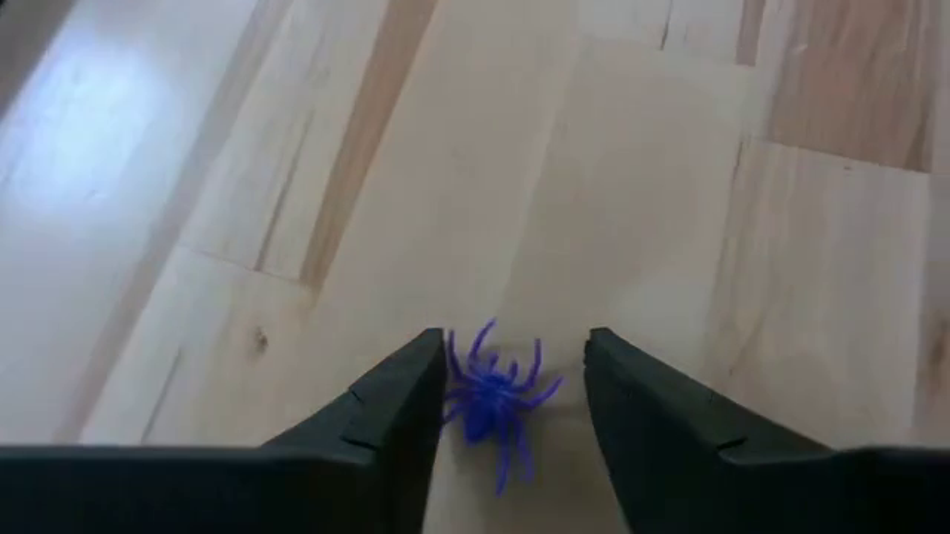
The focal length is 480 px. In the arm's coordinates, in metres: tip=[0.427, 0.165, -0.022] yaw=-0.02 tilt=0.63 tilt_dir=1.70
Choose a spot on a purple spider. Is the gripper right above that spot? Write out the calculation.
Purple spider: pixel (486, 395)
Going straight down, the gripper lands at: (522, 354)
Offset right in the picture ≈ -0.007 m
Offset up in the picture ≈ -0.009 m
Picture right, in the arm's axes = (cos(yaw), sin(yaw)) = (cos(-0.02), sin(-0.02)) = (1.000, -0.020)
Picture up, in the arm's axes = (-sin(yaw), cos(yaw)) = (0.020, 1.000)
Move = offset right × picture right + offset up × picture up = -0.007 × (1.000, -0.020) + (-0.009) × (0.020, 1.000) = (-0.007, -0.009) m
Goal = tip + move = (0.427, 0.165) + (-0.007, -0.009) = (0.420, 0.156) m
Distance to move = √((-0.007)² + (-0.009)²) = 0.011 m
Lined up (within 0.02 m)? 0.011 < 0.02, so yes
